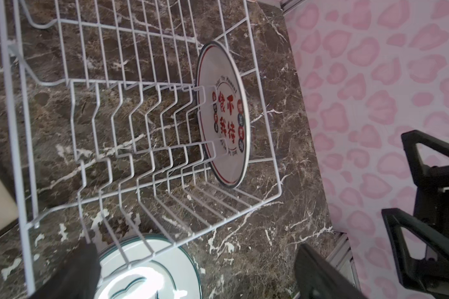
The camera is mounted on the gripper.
| the rack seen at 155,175 lateral position vs fingertips | Left 2.7 inches |
| L/R of the round plate seen at 223,113 w.r.t. gripper | Right |
| gripper advance needed to reach the rack | 8.9 inches |
| camera depth of the round plate seen at 223,113 | 13.1 inches |
